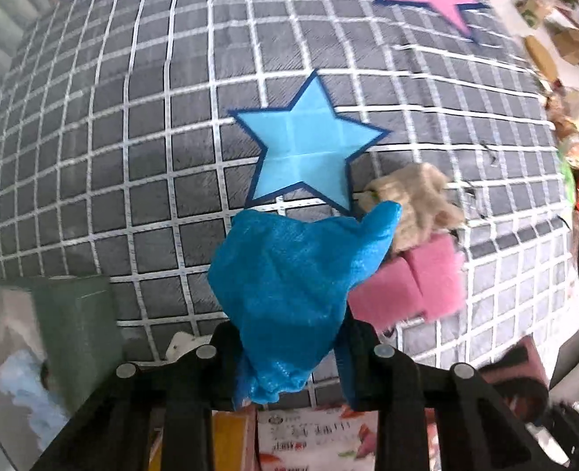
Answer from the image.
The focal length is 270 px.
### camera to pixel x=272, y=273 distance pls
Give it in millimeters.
It's 85 mm away.

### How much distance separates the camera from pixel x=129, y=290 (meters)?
Roughly 0.196 m from the viewpoint.

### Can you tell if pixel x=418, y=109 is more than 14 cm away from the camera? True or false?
True.

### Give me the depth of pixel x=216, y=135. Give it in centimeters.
Roughly 20.5 cm.

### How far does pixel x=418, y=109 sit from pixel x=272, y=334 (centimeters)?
It's about 23.8 cm.

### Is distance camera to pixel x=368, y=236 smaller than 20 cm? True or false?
True.

